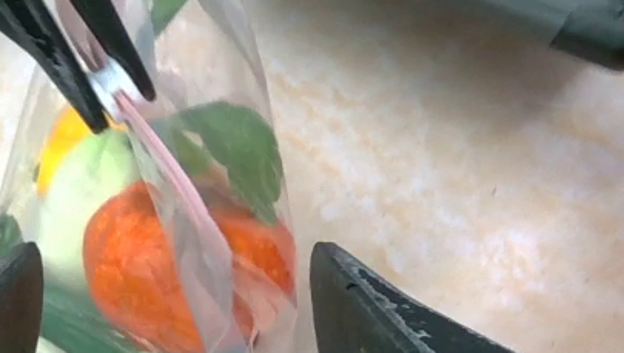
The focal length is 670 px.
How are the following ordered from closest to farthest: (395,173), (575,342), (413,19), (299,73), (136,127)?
(136,127)
(575,342)
(395,173)
(299,73)
(413,19)

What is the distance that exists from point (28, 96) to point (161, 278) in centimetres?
35.2

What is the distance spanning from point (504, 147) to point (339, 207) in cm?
13.8

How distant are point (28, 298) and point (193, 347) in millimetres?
106

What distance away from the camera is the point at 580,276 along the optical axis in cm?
48.4

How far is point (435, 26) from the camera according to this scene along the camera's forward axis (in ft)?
1.936

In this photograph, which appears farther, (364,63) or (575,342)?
(364,63)

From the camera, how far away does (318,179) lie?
1.636ft

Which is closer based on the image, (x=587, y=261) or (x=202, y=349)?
(x=202, y=349)

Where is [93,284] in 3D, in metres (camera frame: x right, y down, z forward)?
(-0.079, 0.039, 0.232)

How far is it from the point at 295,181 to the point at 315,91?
0.085 m

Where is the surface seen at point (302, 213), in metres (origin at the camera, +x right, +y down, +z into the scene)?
(-0.009, 0.026, 0.483)

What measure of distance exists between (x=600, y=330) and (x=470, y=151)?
0.148 meters

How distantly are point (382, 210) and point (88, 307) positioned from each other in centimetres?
28.8

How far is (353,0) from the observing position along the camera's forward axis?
0.597m

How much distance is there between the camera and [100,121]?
16.3cm

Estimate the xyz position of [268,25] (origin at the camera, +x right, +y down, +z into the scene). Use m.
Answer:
(-0.038, -0.130, 0.572)

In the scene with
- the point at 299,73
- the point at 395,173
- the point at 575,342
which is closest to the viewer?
the point at 575,342

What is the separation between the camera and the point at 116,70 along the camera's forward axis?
15.9 cm

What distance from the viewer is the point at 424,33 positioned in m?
0.585

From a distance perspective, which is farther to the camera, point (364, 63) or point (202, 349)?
point (364, 63)

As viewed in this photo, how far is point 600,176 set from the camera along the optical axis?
52.7 cm

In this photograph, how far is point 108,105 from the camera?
15.9cm
